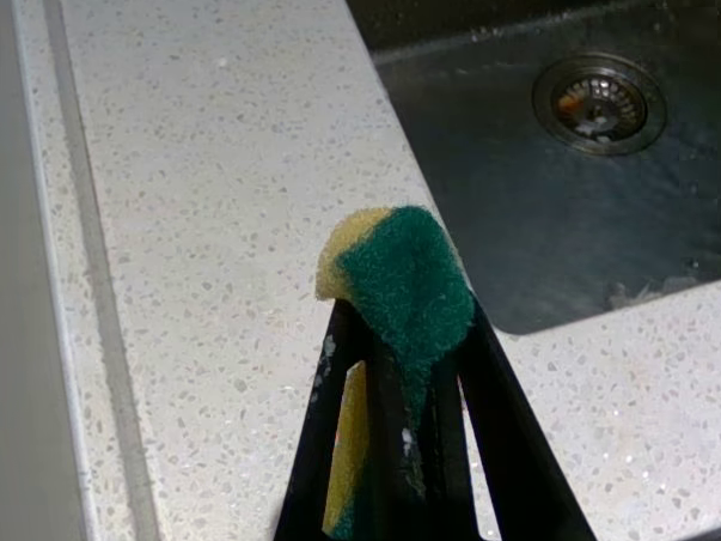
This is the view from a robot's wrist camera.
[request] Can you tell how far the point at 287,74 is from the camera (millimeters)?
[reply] roughly 429 mm
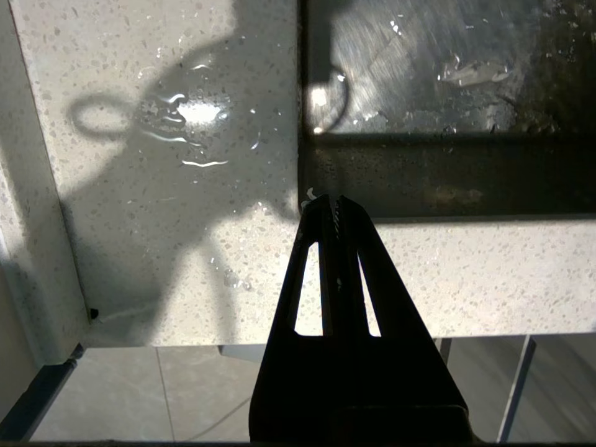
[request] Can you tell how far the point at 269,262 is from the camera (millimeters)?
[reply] roughly 298 mm
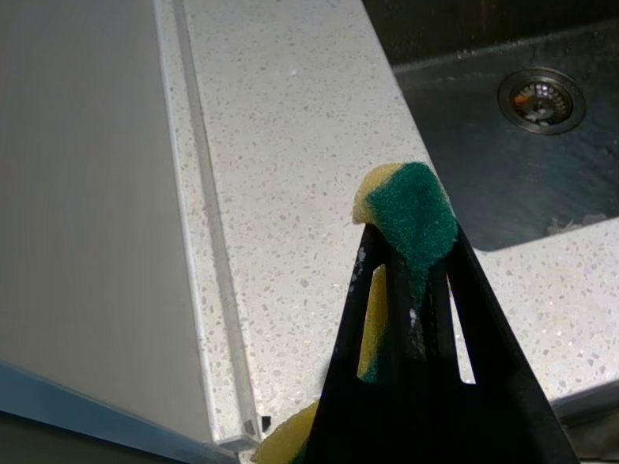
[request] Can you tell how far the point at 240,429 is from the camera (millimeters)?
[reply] roughly 262 mm
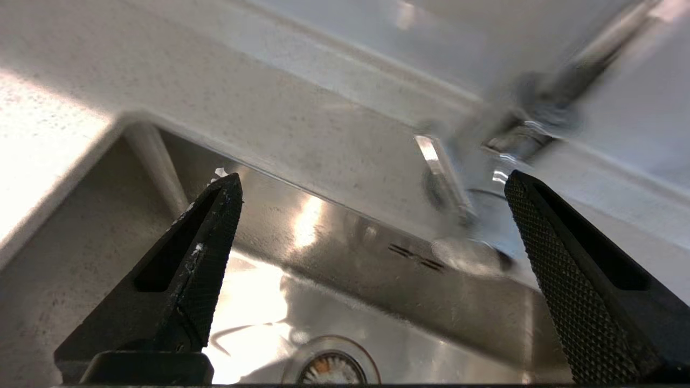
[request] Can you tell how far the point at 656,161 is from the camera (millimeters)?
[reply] roughly 286 mm
